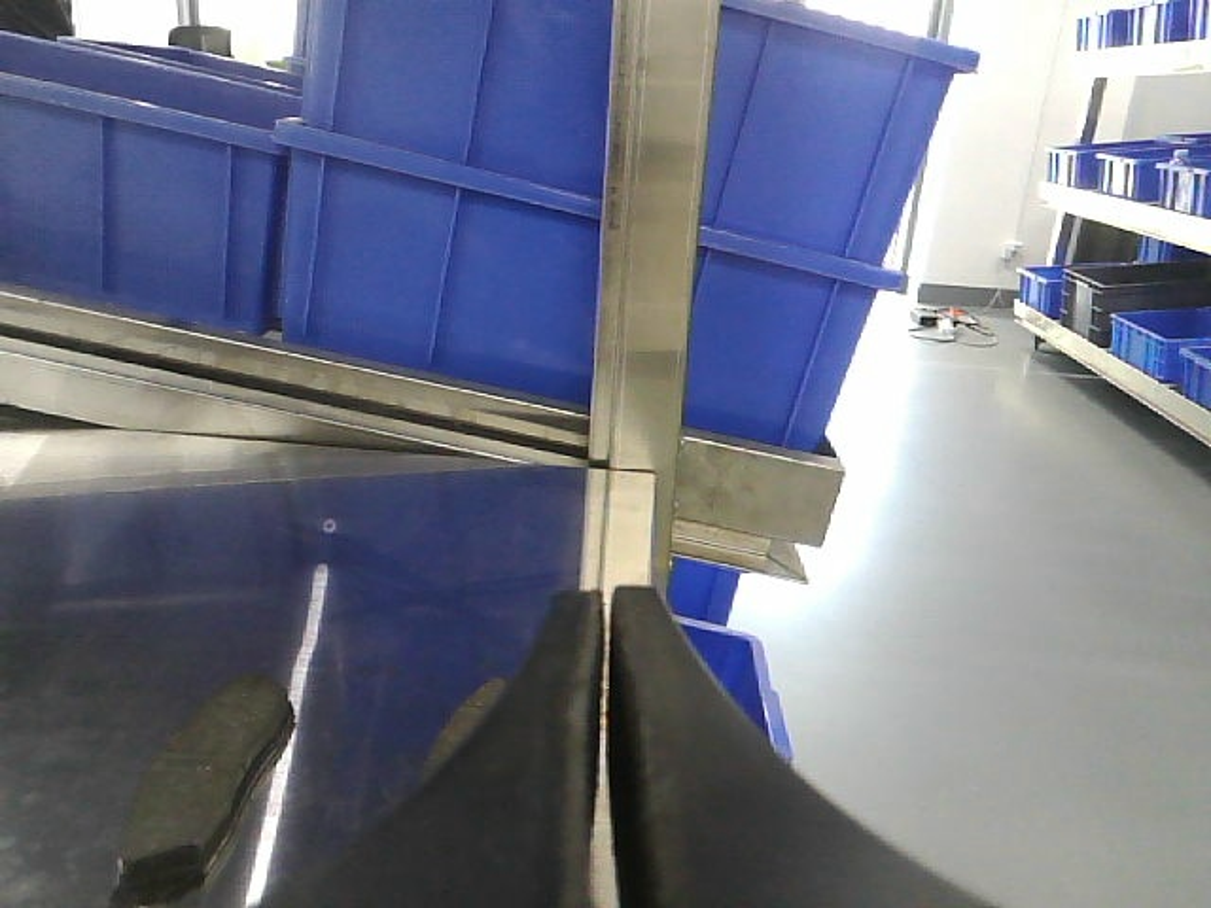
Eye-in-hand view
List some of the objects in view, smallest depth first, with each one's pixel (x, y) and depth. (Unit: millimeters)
- blue plastic crate: [822, 123]; 670 mm
- blue plastic crate: [402, 258]; 715 mm
- blue plastic crate: [157, 190]; 743 mm
- blue plastic crate: [738, 663]; 1163 mm

